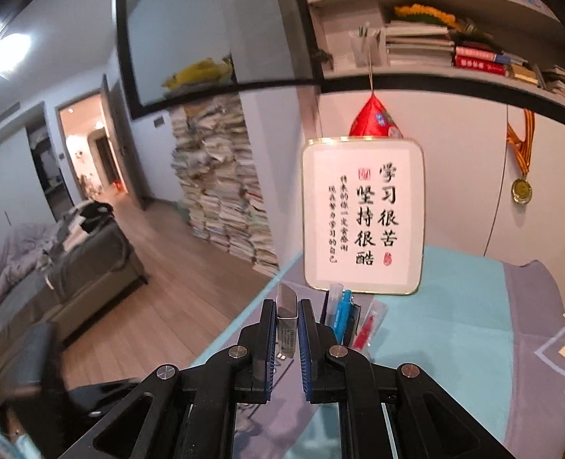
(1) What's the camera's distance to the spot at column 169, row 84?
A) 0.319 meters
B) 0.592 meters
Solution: A) 0.319 meters
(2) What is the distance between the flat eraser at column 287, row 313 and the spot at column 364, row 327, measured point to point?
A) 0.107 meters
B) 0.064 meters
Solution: A) 0.107 meters
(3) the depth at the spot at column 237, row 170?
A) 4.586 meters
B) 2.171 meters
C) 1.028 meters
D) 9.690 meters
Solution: C) 1.028 meters
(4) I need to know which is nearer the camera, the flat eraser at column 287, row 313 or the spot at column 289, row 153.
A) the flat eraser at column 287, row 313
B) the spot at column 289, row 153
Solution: A) the flat eraser at column 287, row 313
